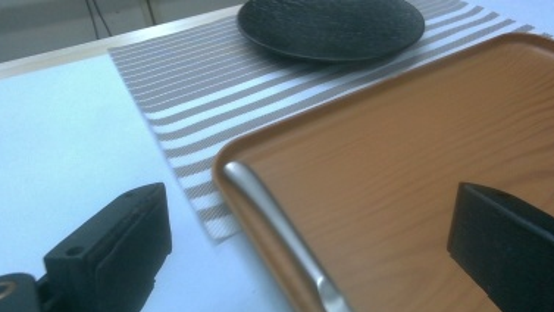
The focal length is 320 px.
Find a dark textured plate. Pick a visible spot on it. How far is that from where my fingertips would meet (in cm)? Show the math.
Where the fingertips would meet: pixel (303, 198), depth ≈ 11.4 cm
Dark textured plate: pixel (316, 30), depth ≈ 36.0 cm
Ahead = object depth − fingertip depth = 36.0 − 11.4 = 24.6 cm
Right of the fingertips ≈ 3.6 cm
Down from the fingertips ≈ -17.3 cm
Distance = √(ahead² + right² + down²) = √(24.6² + 3.6² + (-17.3)²) = 30.3 cm
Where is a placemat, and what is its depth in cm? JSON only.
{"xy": [215, 89], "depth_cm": 30.3}
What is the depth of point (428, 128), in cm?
25.5
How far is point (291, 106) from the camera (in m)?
0.282
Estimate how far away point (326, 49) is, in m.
0.329
